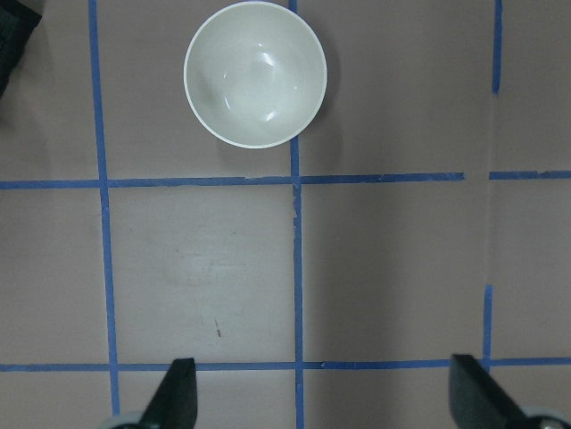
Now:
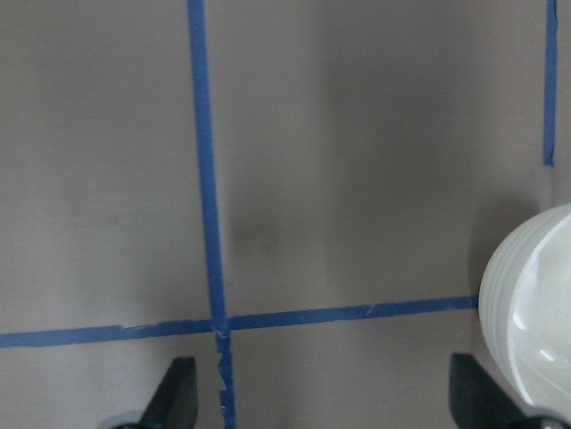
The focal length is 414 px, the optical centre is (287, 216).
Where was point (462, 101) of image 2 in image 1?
[429, 55]
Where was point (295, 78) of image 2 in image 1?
[318, 39]
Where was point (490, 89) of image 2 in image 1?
[448, 48]
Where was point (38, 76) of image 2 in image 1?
[163, 38]
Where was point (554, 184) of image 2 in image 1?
[495, 113]
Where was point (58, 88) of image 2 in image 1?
[174, 45]
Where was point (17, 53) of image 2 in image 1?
[151, 24]
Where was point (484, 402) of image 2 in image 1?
on the gripper
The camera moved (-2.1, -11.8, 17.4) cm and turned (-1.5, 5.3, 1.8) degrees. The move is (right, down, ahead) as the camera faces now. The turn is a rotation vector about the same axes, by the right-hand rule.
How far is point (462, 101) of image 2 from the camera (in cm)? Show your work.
In image 1: (429, 55)
Lens distortion: small
Without the rotation = (429, 55) rotated by (1.5, -5.3, -1.8) degrees = (384, 43)
Parallax in x = 384 − 462 = -78 px
Pixels from centre = 384 − 287 = 97 px
Depth = (focal length × move right − pixels from centre × move ahead) / parallax = (414 × (-2.1) − 97 × 17.4) / (-78) = (-869.4 − 1687.8) / (-78) = -2557.2 / (-78) = 32.8 cm
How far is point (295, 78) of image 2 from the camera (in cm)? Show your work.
In image 1: (318, 39)
Lens distortion: small
Without the rotation = (318, 39) rotated by (1.5, -5.3, -1.8) degrees = (274, 26)
Parallax in y = 26 − 78 = -52 px
Pixels from centre = 26 − 216 = -190 px
Depth = (focal length × move down − pixels from centre × move ahead) / parallax = (414 × (-11.8) − (-190) × 17.4) / (-52) = (-4885.2 − (-3306)) / (-52) = -1579.2 / (-52) = 30.4 cm
